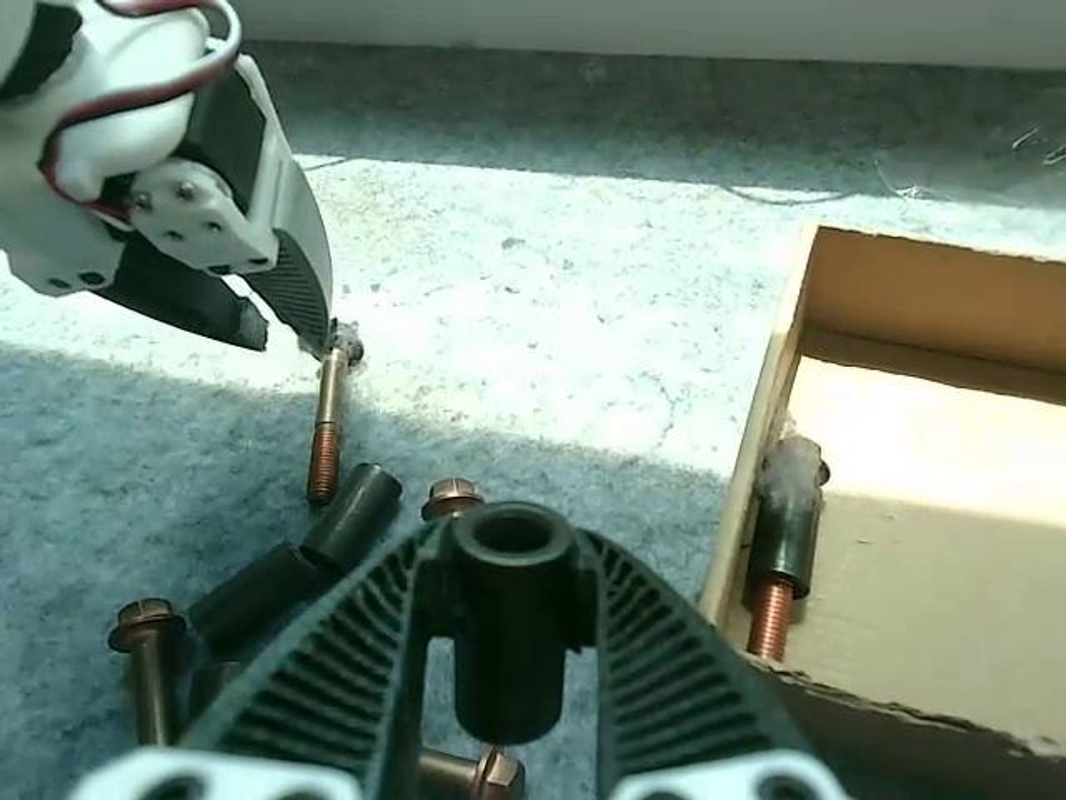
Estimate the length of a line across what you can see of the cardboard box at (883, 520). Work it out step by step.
Real size ~ 16.0 cm
Opposite edges: (883, 237), (883, 765)
Apparent size = 765 - 237 = 528 px
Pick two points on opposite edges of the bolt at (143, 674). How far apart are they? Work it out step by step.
Real size ~ 3.9 cm
Opposite edges: (139, 742), (148, 599)
Apparent size = sqrt((148 - 139)**2 + (742 - 599)**2) = 143 px
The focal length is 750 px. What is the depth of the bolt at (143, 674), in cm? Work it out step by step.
Distance from the camera = focal length * real size / apparent size = 750 * 3.9 / 143 = 20.5 cm
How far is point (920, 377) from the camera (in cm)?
26.9
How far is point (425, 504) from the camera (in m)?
0.237
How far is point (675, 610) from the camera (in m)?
0.102
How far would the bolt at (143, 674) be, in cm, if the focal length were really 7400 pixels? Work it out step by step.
Distance from the camera = focal length * real size / apparent size = 7400 * 3.9 / 143 = 201.8 cm
